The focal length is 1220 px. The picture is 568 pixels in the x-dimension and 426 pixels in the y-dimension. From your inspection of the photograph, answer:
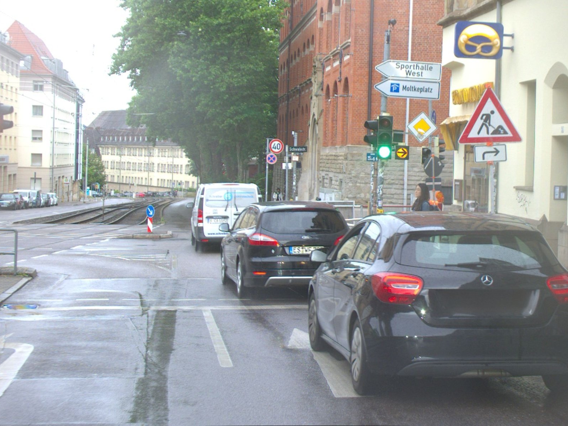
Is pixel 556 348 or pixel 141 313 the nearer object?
pixel 556 348

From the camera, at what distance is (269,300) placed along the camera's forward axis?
18153 mm

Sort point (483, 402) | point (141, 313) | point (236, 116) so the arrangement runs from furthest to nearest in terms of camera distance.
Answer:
point (236, 116) > point (141, 313) > point (483, 402)

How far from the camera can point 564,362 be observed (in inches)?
343

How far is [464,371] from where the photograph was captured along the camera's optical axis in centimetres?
857

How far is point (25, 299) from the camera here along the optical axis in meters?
18.3

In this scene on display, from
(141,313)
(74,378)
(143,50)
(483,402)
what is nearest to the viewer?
(483,402)

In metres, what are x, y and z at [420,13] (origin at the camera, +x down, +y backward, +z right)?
(-7.97, -48.93, 5.49)

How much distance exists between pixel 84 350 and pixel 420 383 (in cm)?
463

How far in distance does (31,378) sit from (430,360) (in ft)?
11.8

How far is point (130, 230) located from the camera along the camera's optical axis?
41111 mm

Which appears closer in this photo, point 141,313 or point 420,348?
point 420,348

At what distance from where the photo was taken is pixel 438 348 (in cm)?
860

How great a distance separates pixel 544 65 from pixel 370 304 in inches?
533

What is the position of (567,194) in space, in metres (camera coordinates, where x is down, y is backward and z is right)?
(-0.31, -20.58, 4.81)

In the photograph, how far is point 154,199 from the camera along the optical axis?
4124 cm

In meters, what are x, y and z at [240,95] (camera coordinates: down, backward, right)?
(-7.18, -74.93, -2.67)

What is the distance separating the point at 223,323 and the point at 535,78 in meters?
9.54

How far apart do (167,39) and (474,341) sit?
2649 inches

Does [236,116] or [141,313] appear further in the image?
[236,116]

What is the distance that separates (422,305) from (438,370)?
1.54 ft

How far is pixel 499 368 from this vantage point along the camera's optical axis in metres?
8.56

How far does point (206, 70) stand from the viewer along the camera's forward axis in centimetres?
7089
